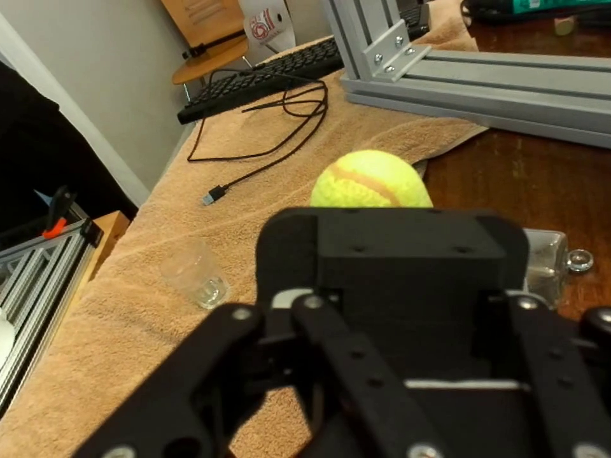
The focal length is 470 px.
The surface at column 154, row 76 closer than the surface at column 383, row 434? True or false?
False
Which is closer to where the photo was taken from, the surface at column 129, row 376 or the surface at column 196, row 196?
The surface at column 129, row 376
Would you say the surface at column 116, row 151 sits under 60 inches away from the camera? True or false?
False
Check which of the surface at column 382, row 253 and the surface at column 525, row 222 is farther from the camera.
The surface at column 525, row 222
